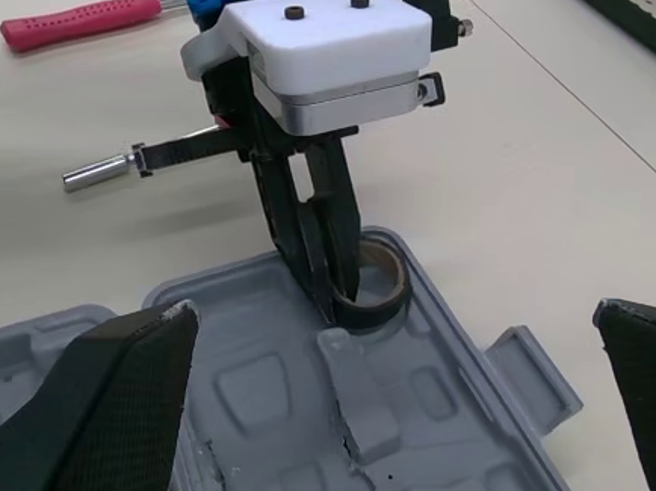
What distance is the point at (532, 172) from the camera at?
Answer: Around 34.7 cm.
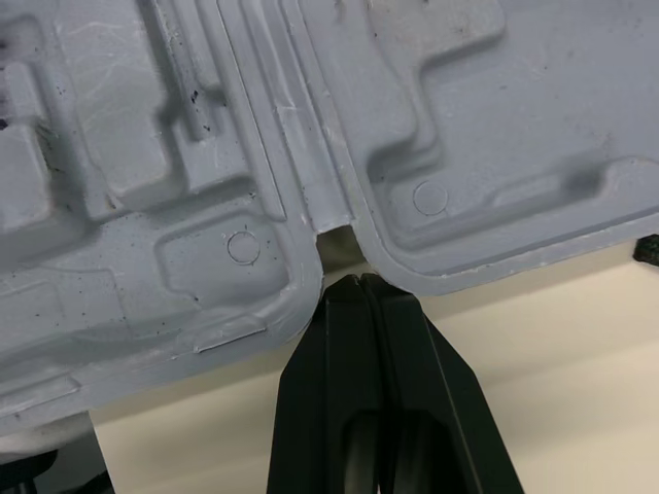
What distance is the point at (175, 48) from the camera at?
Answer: Around 9.0 cm.
